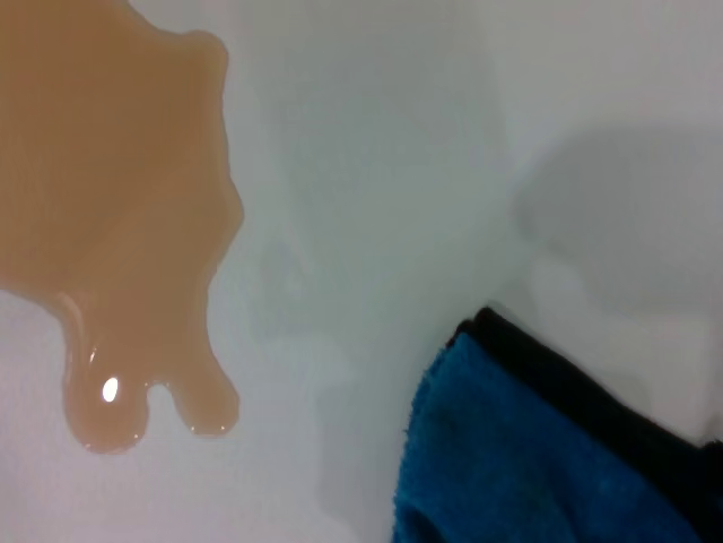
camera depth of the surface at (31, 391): 7.1 inches
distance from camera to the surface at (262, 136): 7.4 inches
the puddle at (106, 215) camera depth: 7.2 inches
